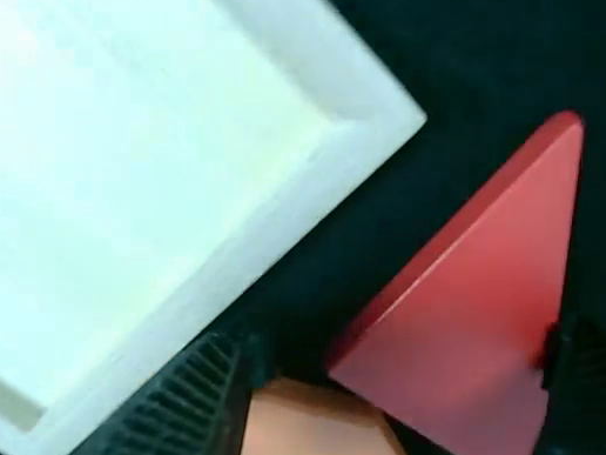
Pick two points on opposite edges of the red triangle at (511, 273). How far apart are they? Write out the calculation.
Actual size: about 7.1 cm
Edges: (415, 429), (578, 166)
Size in pixels = sqrt((578 - 415)^2 + (429 - 166)^2) = 309 px
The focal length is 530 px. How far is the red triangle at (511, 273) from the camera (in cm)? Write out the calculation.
Depth = focal length * actual size / size in pixels = 530 * 7.1 / 309 = 12.2 cm
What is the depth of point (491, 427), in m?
0.132
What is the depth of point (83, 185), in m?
0.105
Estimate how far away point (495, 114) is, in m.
0.100
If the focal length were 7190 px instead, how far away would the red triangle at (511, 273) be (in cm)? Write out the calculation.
Depth = focal length * actual size / size in pixels = 7190 * 7.1 / 309 = 165.2 cm
